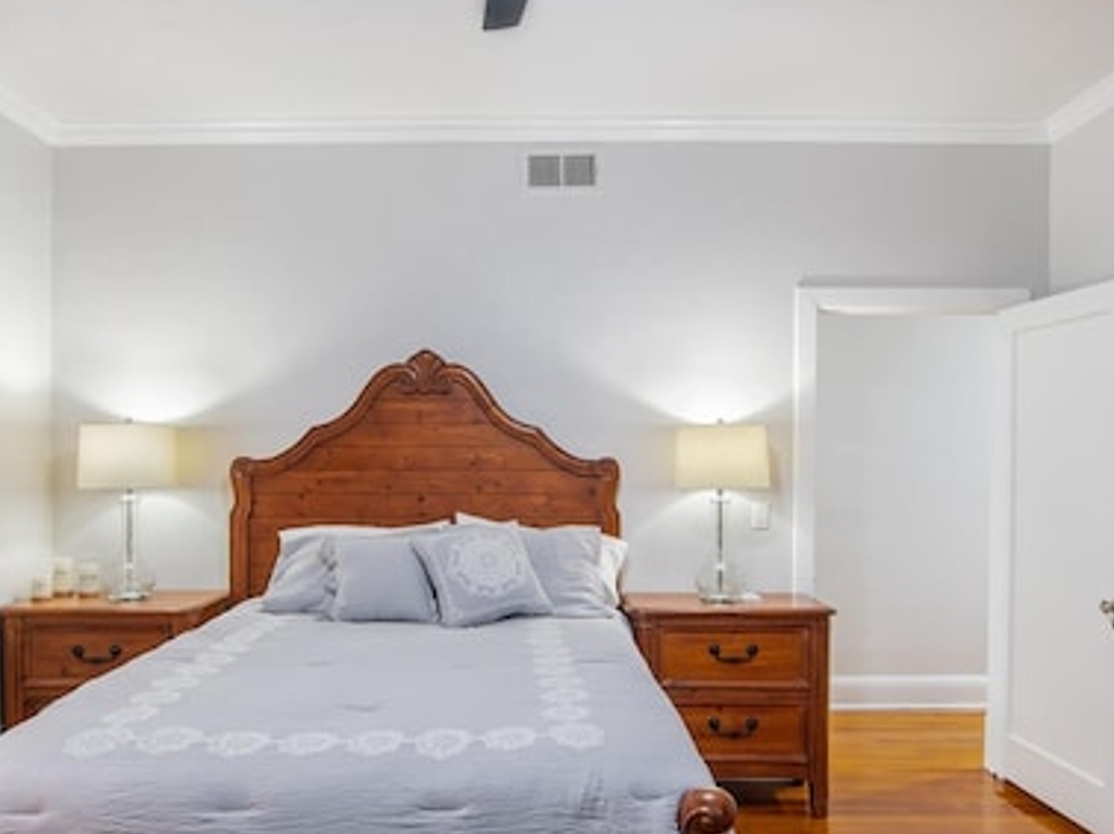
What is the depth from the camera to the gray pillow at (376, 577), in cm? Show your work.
Edges: (328, 608), (436, 608)
True size across the view ≈ 36.7 cm
Apparent size = 436 - 328 = 108 px
Focal length ≈ 1020 px
Depth = focal length · true size / apparent size = 1020 · 36.7 / 108 = 346.6 cm
